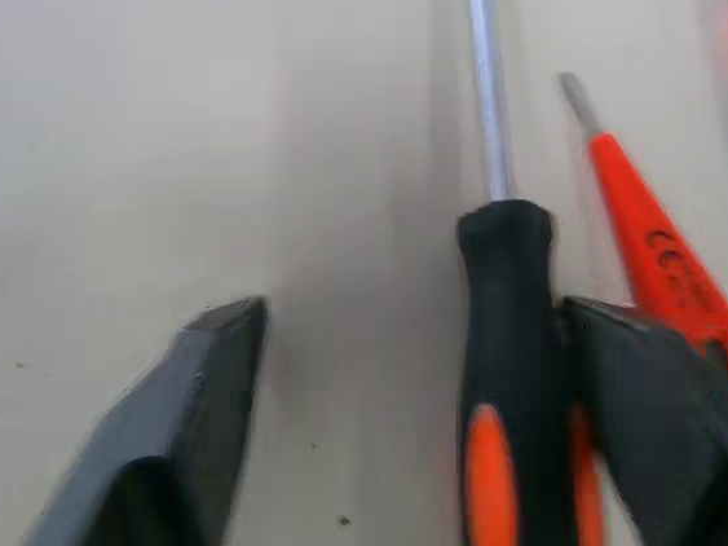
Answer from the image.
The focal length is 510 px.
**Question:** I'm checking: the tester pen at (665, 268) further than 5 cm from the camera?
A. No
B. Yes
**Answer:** B

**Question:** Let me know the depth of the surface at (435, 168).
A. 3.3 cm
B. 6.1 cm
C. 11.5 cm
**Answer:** C

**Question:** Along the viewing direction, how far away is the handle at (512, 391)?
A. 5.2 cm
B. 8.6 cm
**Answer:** B

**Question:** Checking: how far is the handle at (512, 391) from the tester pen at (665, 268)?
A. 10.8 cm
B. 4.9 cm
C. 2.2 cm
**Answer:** B

